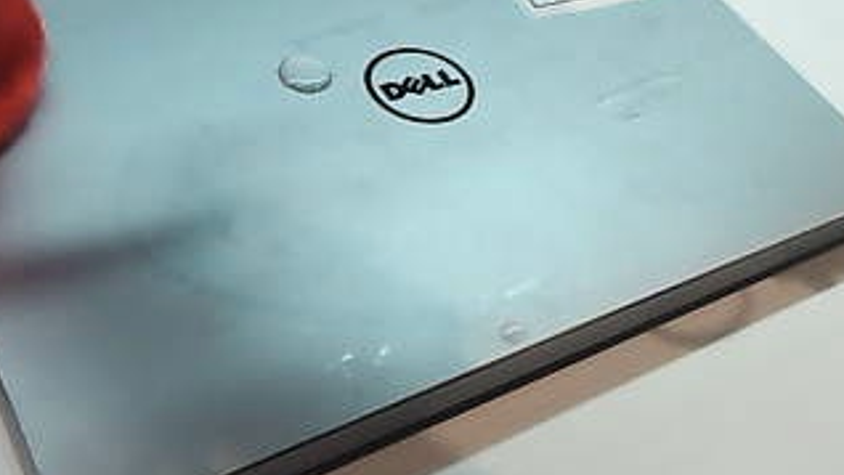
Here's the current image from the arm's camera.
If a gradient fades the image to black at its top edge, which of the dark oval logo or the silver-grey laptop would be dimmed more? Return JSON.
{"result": "the dark oval logo"}

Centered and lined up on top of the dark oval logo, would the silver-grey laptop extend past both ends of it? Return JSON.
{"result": "yes"}

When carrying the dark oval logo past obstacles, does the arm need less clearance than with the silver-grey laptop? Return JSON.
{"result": "yes"}

